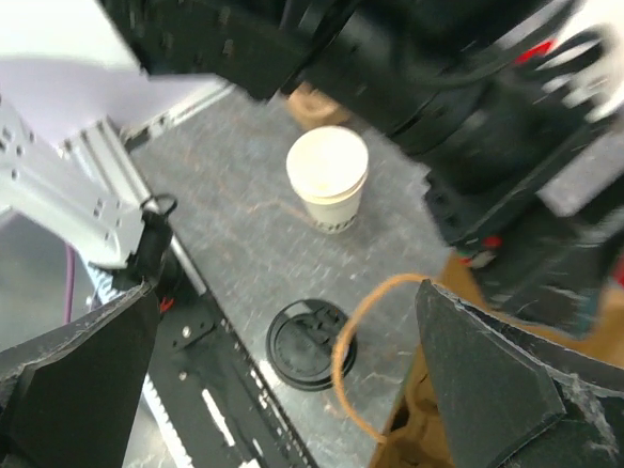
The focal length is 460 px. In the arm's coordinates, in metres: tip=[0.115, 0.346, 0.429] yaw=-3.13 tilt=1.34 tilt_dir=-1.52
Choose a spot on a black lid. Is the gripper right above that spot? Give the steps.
Black lid: at (307, 326)
Going straight down, the gripper lands at: (343, 417)
Offset right in the image ≈ -0.026 m
Offset up in the image ≈ 0.074 m
Image right, in the arm's axes = (cos(yaw), sin(yaw)) = (cos(-3.13), sin(-3.13)) = (-1.000, -0.012)
Image up, in the arm's axes = (-sin(yaw), cos(yaw)) = (0.012, -1.000)
Move = offset right × image right + offset up × image up = -0.026 × (-1.000, -0.012) + 0.074 × (0.012, -1.000) = (0.027, -0.074) m
Goal = tip + move = (0.115, 0.346) + (0.027, -0.074) = (0.142, 0.272) m
Length of the move = √(0.027² + (-0.074)²) = 0.079 m
Lined up (within 0.02 m)? 0.079 ≥ 0.02, so no
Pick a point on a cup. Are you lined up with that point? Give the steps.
Cup: at (328, 153)
Going straight down, the gripper lands at: (343, 417)
Offset right in the image ≈ 0.002 m
Offset up in the image ≈ 0.266 m
Image right, in the arm's axes = (cos(yaw), sin(yaw)) = (cos(-3.13), sin(-3.13)) = (-1.000, -0.012)
Image up, in the arm's axes = (-sin(yaw), cos(yaw)) = (0.012, -1.000)
Move = offset right × image right + offset up × image up = 0.002 × (-1.000, -0.012) + 0.266 × (0.012, -1.000) = (0.001, -0.266) m
Goal = tip + move = (0.115, 0.346) + (0.001, -0.266) = (0.116, 0.080) m
Length of the move = √(0.001² + (-0.266)²) = 0.266 m
Lined up (within 0.02 m)? 0.266 ≥ 0.02, so no
